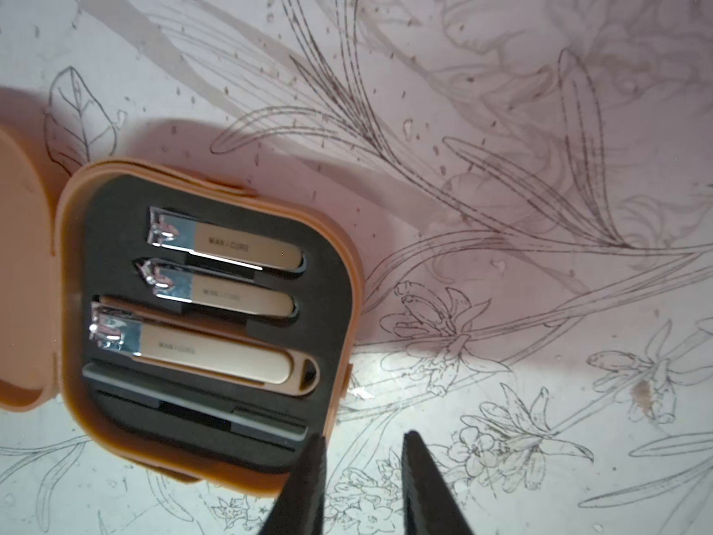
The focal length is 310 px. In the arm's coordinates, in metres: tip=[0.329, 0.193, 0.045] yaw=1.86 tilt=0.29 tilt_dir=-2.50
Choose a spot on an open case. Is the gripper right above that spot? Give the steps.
Open case: at (351, 290)
Where the gripper would land: (374, 388)
Gap right in the picture ≈ -0.007 m
Gap up in the picture ≈ 0.042 m
Picture right, in the arm's axes = (cos(yaw), sin(yaw)) = (cos(1.86), sin(1.86)) = (-0.285, 0.958)
Picture up, in the arm's axes = (-sin(yaw), cos(yaw)) = (-0.958, -0.285)
Move = gap right × picture right + gap up × picture up = -0.007 × (-0.285, 0.958) + 0.042 × (-0.958, -0.285) = (-0.038, -0.019) m
Target = tip + move = (0.329, 0.193) + (-0.038, -0.019) = (0.291, 0.174) m
Distance to move = √((-0.038)² + (-0.019)²) = 0.042 m
Lined up (within 0.02 m)? 0.042 ≥ 0.02, so no
